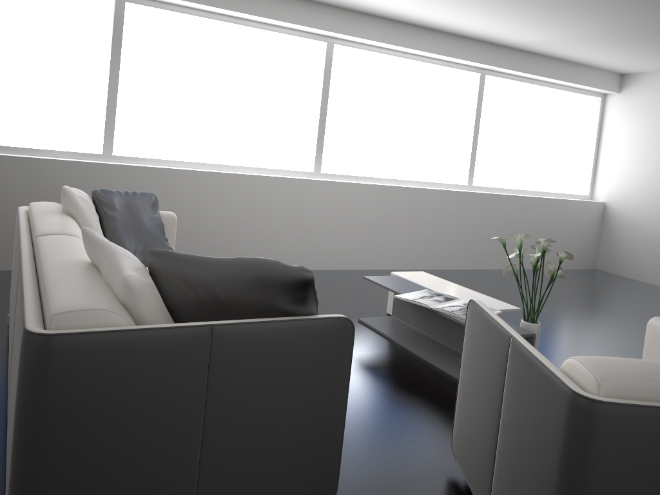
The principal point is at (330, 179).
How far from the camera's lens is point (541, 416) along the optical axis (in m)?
1.46

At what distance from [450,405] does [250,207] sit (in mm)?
2850

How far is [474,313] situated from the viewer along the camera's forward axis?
2.08 meters

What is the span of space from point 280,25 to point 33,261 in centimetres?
369

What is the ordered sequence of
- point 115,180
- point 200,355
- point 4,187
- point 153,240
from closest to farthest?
point 200,355
point 153,240
point 4,187
point 115,180

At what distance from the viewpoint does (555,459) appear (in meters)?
1.36

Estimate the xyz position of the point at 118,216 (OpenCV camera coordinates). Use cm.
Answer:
(-119, 21, 319)

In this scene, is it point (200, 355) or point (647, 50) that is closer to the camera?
point (200, 355)

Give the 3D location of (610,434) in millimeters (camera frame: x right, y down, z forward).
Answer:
(634, 577, 1283)

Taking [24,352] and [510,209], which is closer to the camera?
[24,352]

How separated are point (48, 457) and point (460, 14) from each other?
471 cm

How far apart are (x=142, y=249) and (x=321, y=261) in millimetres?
2487

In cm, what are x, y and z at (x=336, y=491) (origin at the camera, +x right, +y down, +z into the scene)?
(2, 98, 179)

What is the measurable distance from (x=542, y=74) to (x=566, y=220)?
1.82 meters

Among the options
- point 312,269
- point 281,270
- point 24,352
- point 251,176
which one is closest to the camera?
point 24,352

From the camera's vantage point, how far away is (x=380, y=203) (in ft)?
18.8

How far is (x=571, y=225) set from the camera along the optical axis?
23.0 feet

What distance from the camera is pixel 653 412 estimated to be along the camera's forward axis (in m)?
1.29

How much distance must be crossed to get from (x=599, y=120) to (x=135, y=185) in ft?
19.1

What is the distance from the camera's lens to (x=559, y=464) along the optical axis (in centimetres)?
134

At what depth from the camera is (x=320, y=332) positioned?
1.70 meters

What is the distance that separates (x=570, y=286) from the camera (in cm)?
599

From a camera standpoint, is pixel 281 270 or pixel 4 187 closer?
pixel 281 270
